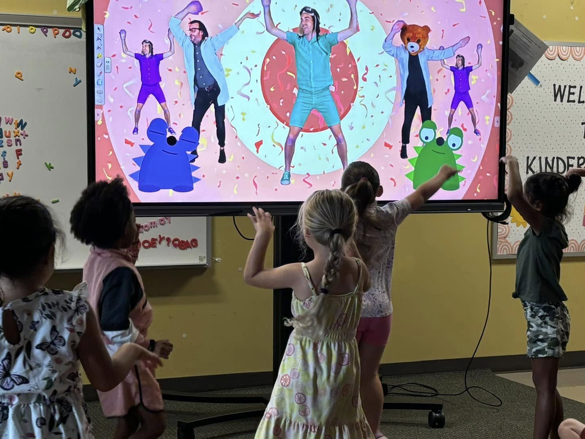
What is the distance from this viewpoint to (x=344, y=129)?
3231 millimetres

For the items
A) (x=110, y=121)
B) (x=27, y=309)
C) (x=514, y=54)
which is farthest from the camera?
(x=514, y=54)

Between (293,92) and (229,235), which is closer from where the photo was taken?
(293,92)

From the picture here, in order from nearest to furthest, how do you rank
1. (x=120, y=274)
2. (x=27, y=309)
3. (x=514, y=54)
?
(x=27, y=309) → (x=120, y=274) → (x=514, y=54)

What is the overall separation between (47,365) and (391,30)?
2.27 m

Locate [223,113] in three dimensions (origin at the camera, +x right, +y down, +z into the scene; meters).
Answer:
(-0.27, -0.41, 3.08)

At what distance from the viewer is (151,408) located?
7.48 ft

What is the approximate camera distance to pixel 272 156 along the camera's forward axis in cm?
314

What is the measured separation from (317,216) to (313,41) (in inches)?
51.2

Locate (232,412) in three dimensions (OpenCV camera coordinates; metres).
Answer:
(-0.26, 0.84, 3.41)

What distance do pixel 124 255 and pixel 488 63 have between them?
1.95 metres

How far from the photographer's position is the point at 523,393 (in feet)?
13.1

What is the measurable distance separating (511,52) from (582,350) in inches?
81.9

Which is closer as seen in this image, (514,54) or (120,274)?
(120,274)

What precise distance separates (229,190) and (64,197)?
1017mm

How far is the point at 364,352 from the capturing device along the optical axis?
2842 mm

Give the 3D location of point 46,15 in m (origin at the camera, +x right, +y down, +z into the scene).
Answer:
(-1.14, -0.94, 3.67)

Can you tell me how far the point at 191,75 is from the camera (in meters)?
3.05

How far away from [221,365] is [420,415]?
1.06 meters

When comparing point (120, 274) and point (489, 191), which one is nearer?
point (120, 274)

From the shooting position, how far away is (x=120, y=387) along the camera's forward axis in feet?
7.41

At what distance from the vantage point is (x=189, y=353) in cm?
399

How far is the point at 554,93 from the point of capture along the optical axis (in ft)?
15.0
